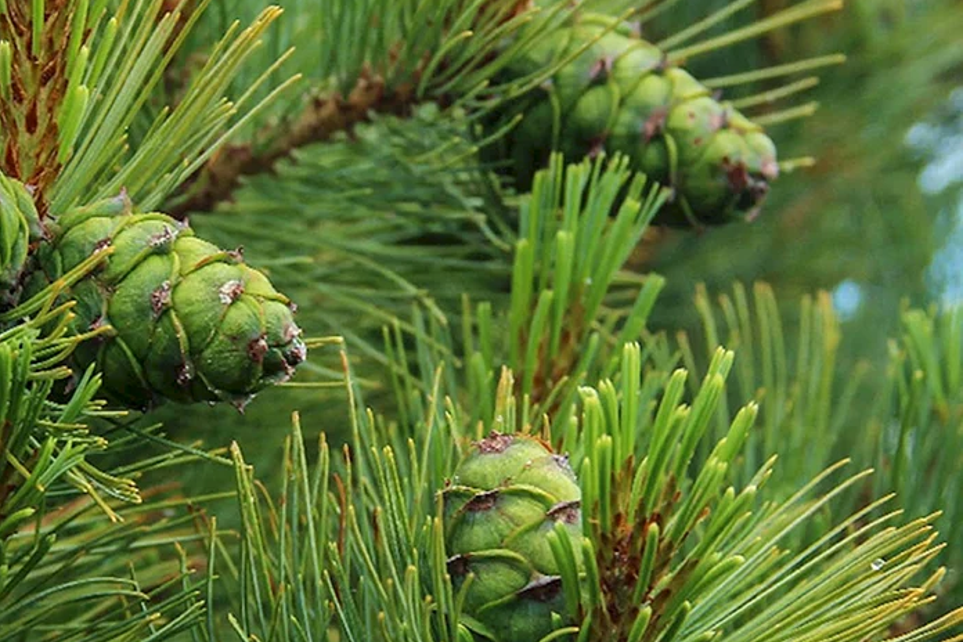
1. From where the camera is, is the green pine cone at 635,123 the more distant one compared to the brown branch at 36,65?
yes
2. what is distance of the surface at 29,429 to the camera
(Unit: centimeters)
55.3 centimeters
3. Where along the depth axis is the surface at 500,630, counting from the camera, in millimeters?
559 millimeters
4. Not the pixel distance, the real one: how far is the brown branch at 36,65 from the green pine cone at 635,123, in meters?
0.190 meters
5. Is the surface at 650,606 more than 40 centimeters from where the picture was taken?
yes
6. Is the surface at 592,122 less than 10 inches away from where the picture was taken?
no
